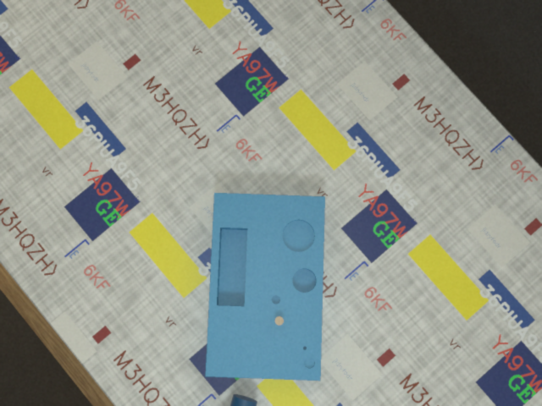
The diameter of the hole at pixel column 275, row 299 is 1.0 centimetres.
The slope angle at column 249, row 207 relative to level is 0 deg.
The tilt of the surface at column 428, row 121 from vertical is 90 deg.
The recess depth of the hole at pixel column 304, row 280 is 1.2 centimetres.
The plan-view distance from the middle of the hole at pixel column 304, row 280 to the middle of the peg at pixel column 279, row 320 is 5.5 centimetres.
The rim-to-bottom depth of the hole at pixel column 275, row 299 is 0.5 centimetres.
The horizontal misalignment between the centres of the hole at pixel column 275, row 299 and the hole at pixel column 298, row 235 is 8.0 centimetres.
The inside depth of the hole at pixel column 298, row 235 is 0.6 centimetres.
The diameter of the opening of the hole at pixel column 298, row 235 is 3.9 centimetres.
